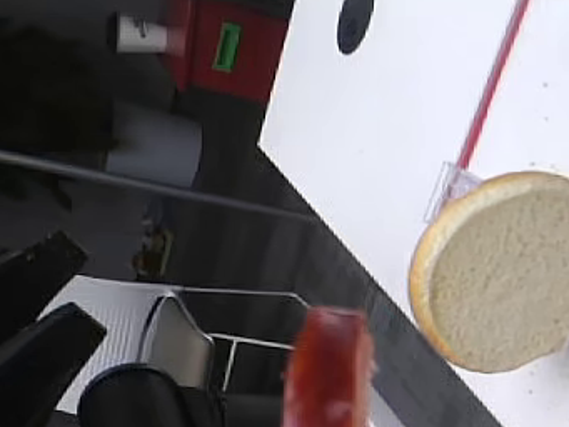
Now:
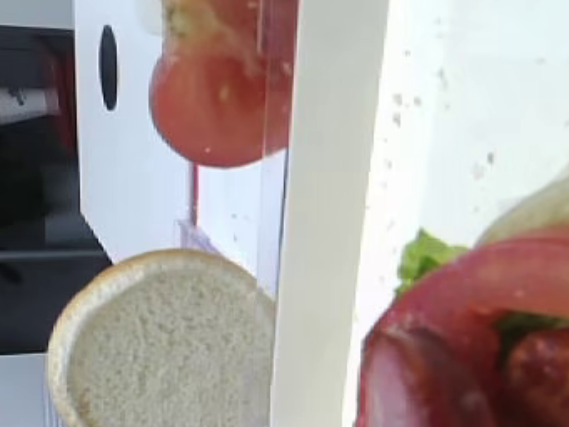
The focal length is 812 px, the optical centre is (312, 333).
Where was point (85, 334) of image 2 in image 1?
[464, 228]
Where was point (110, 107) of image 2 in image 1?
[347, 50]
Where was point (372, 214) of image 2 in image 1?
out of view
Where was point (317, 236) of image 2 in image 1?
out of view
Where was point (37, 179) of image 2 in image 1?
[111, 113]
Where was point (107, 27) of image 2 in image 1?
out of view
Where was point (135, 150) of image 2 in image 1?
[380, 94]
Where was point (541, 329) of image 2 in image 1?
out of view
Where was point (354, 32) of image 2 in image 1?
out of view
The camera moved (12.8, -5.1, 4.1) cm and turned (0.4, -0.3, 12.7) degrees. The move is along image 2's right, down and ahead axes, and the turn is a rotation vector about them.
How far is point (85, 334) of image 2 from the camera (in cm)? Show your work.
In image 1: (464, 228)
Lens distortion: small
With the camera's turn undone = (464, 228) rotated by (-0.4, 0.3, -12.7) degrees = (442, 202)
Disparity in x = 442 - 85 = 357 px
Pixels from centre = 442 - 312 = 130 px
Depth = (focal length * move right - pixels from centre * move ahead) / disparity = (812 * 12.8 - 130 * 4.1) / 357 = (10393.6 - 533) / 357 = 9860.6 / 357 = 27.6 cm
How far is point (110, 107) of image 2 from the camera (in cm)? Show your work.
In image 1: (347, 50)
Lens distortion: small
With the camera's turn undone = (347, 50) rotated by (-0.4, 0.3, -12.7) degrees = (289, 55)
Disparity in x = 289 - 110 = 179 px
Pixels from centre = 289 - 312 = -23 px
Depth = (focal length * move right - pixels from centre * move ahead) / disparity = (812 * 12.8 - (-23) * 4.1) / 179 = (10393.6 - (-94.3)) / 179 = 10487.9 / 179 = 58.6 cm
